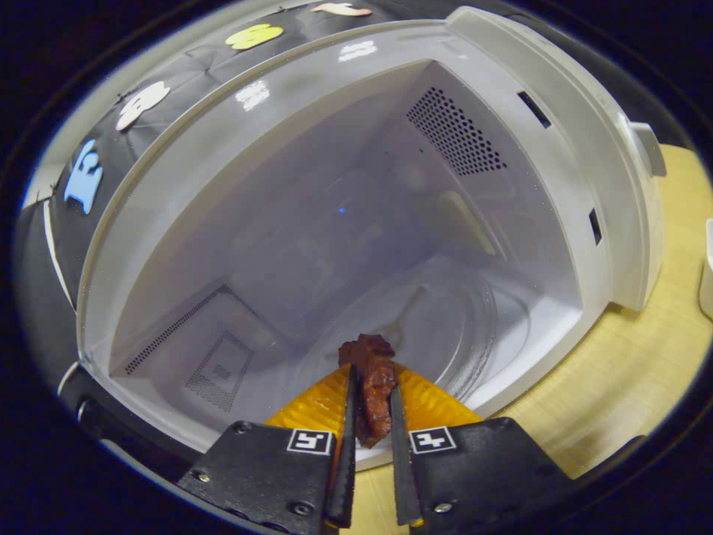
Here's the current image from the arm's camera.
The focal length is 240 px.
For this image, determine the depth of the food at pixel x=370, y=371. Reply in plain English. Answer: Roughly 116 mm from the viewpoint.
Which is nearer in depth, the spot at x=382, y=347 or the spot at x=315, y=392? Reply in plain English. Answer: Pretty sure it's the spot at x=315, y=392.
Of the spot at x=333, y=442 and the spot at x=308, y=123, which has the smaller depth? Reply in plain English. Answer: The spot at x=333, y=442.
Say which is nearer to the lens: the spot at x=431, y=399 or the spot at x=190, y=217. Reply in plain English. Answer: The spot at x=431, y=399 is nearer the lens.
